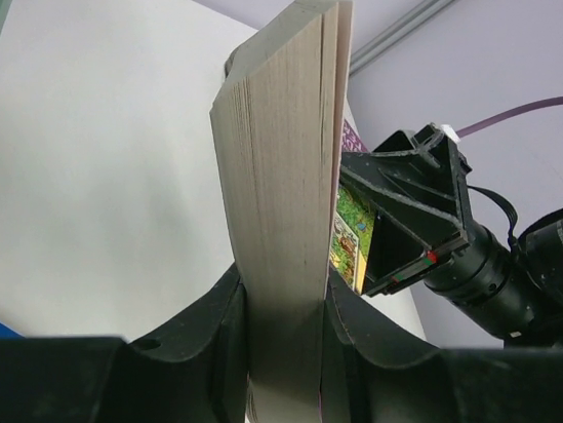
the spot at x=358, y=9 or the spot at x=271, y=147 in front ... the spot at x=271, y=147
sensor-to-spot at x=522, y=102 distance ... 69.9 centimetres
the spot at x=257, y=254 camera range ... 10.3 centimetres
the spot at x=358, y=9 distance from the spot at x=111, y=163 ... 58.8 centimetres
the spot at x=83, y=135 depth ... 43.1 centimetres
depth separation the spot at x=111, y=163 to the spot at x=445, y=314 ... 33.2 centimetres
